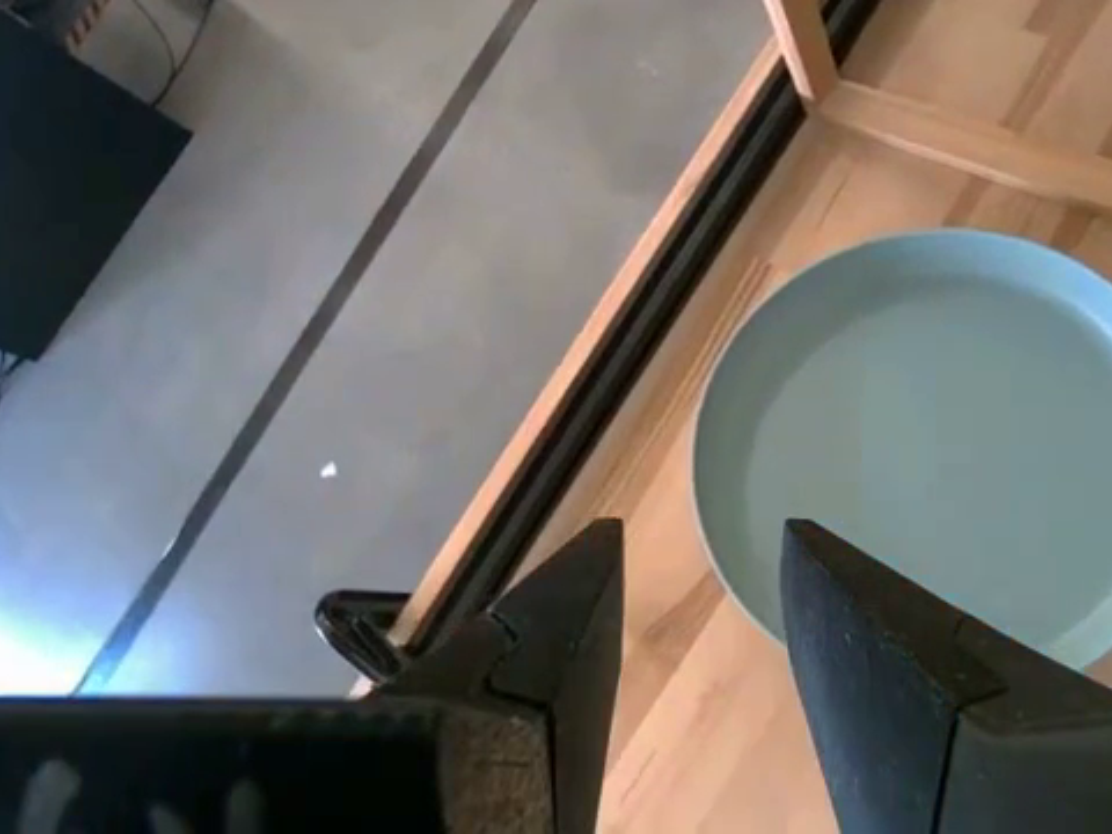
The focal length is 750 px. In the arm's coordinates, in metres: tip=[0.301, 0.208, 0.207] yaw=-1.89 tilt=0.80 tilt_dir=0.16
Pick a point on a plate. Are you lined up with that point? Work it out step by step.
Plate: at (950, 413)
Where the gripper would land if lowered vertically: (912, 638)
Error right in the picture ≈ 0.026 m
Error up in the picture ≈ 0.088 m
Picture right, in the arm's axes = (cos(yaw), sin(yaw)) = (cos(-1.89), sin(-1.89)) = (-0.314, -0.949)
Picture up, in the arm's axes = (-sin(yaw), cos(yaw)) = (0.949, -0.314)
Move = error right × picture right + error up × picture up = 0.026 × (-0.314, -0.949) + 0.088 × (0.949, -0.314) = (0.075, -0.052) m
Target = tip + move = (0.301, 0.208) + (0.075, -0.052) = (0.376, 0.156) m
Distance to move = √(0.075² + (-0.052)²) = 0.091 m
Lined up (within 0.02 m)? 0.091 ≥ 0.02, so no
